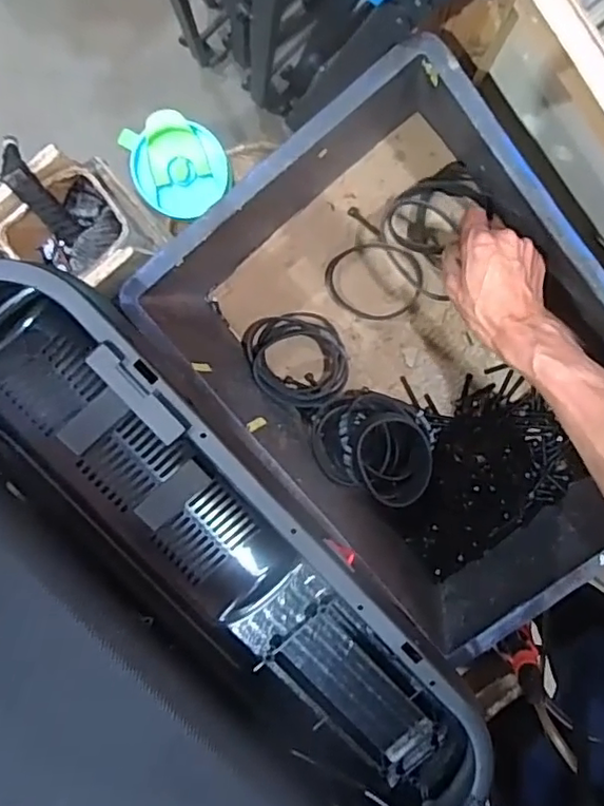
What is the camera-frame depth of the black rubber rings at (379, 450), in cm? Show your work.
Edge pixels: (312, 448), (433, 448)
Actual size across the line of sight ≈ 13.0 cm
Size in pixels = 433 - 312 = 121 px
Focal length ≈ 620 px
Depth = focal length · actual size / size in pixels = 620 · 13.0 / 121 = 66.6 cm
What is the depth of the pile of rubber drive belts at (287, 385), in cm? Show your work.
Edge pixels: (246, 359), (348, 359)
Actual size across the line of sight ≈ 11.3 cm
Size in pixels = 348 - 246 = 102 px
Depth = focal length · actual size / size in pixels = 620 · 11.3 / 102 = 68.7 cm
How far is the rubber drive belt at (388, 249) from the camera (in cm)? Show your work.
Edge pixels: (324, 281), (423, 281)
Actual size across the line of sight ≈ 11.0 cm
Size in pixels = 423 - 324 = 99 px
Depth = focal length · actual size / size in pixels = 620 · 11.0 / 99 = 68.9 cm
